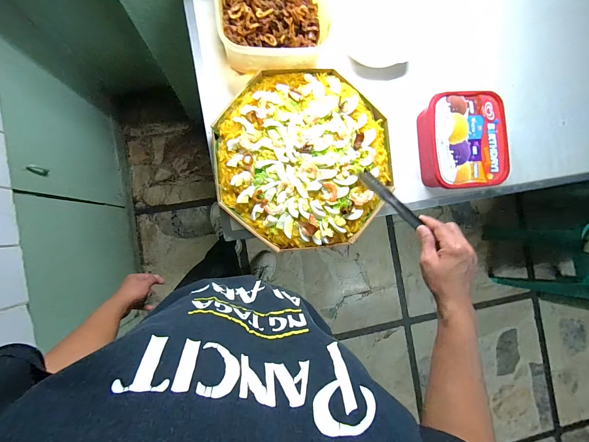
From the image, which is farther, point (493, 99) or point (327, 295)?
point (327, 295)

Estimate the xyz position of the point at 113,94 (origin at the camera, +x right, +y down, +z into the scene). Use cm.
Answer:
(-71.4, -49.9, 109.1)

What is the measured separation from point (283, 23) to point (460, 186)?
485 mm

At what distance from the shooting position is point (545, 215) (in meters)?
1.355

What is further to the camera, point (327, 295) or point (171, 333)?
point (327, 295)

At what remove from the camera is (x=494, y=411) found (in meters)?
1.337

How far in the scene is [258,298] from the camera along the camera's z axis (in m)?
0.331

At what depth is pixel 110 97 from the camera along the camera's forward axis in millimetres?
1090

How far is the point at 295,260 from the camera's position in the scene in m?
1.290

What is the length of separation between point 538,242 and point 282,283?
1305 millimetres

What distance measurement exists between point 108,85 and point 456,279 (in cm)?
130.7

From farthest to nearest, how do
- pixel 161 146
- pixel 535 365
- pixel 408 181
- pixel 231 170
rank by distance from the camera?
pixel 535 365 > pixel 161 146 > pixel 408 181 > pixel 231 170

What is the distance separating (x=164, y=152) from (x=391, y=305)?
127.6 cm

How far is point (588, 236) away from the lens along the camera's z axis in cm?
103.5

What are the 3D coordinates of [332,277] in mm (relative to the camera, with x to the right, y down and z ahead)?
(180, 269, 1320)

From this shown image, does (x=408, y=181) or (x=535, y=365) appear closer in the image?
(x=408, y=181)

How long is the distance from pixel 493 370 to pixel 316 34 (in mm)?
1667

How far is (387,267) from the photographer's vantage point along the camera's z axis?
133.9 centimetres

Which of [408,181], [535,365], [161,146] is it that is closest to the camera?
[408,181]

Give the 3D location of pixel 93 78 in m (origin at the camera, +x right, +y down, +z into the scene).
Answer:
(-0.734, -0.523, 1.013)

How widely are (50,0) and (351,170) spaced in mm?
1011

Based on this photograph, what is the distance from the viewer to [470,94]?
57.6 centimetres

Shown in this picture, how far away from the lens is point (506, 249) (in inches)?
58.32
